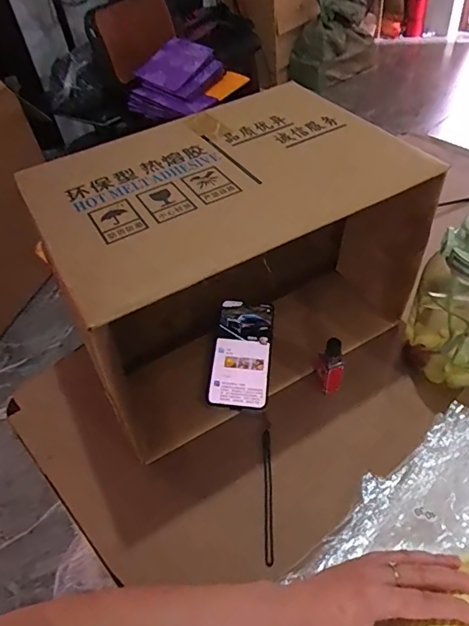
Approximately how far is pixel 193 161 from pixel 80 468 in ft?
1.250

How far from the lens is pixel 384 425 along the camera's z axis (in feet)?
1.966

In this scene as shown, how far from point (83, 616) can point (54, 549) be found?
3.129 feet

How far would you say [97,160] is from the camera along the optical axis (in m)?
0.555

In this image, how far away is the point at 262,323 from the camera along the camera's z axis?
0.623 m

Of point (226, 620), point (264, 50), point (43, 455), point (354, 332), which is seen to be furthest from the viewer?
point (264, 50)

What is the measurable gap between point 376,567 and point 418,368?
27.3cm

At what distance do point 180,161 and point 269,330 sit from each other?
0.794 feet

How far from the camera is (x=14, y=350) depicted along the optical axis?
63.66 inches

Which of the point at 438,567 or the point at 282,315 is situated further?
the point at 282,315

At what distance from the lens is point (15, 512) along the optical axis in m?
1.227

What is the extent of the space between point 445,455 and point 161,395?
32.7 cm

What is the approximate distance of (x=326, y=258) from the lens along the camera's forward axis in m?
0.688

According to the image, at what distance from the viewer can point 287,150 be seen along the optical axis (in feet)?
1.721

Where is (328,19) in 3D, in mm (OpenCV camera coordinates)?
(510, -1587, 2492)

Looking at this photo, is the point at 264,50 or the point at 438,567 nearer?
the point at 438,567

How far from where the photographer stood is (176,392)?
1.873 ft

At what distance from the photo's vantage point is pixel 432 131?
8.481ft

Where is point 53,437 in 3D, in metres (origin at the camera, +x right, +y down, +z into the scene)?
(-0.226, 0.156, 0.576)

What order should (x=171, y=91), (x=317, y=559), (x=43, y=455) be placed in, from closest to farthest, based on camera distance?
1. (x=317, y=559)
2. (x=43, y=455)
3. (x=171, y=91)

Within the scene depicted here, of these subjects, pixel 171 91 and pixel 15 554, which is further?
pixel 171 91

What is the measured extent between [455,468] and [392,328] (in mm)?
215

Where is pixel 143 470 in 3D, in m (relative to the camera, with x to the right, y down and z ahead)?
(-0.106, 0.183, 0.534)
